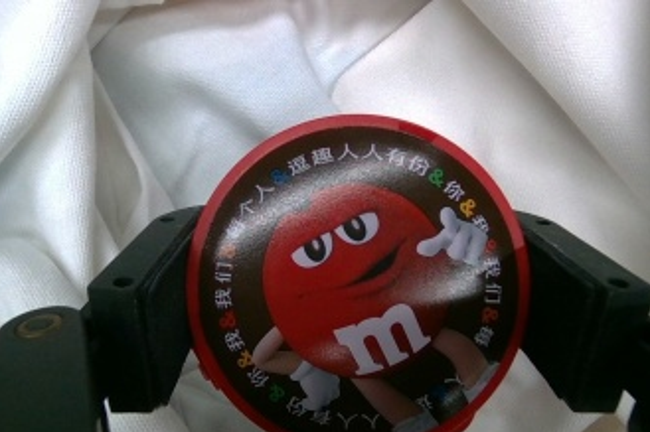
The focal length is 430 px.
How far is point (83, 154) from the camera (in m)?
0.122
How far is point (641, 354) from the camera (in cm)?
6.9
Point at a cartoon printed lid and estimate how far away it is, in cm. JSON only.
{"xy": [358, 265], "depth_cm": 6.8}
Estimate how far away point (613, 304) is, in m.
0.068
